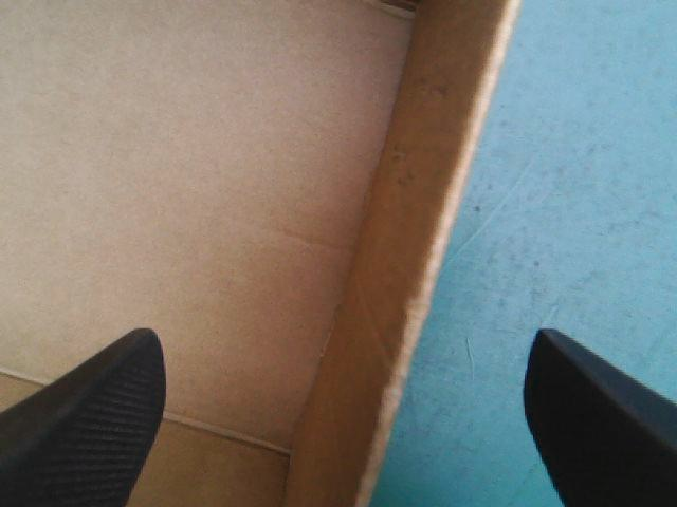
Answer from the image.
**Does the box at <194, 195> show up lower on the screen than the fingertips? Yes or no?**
no

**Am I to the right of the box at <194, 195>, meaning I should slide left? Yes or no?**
yes

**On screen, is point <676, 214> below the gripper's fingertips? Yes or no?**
no

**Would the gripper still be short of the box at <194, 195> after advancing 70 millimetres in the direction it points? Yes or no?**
yes

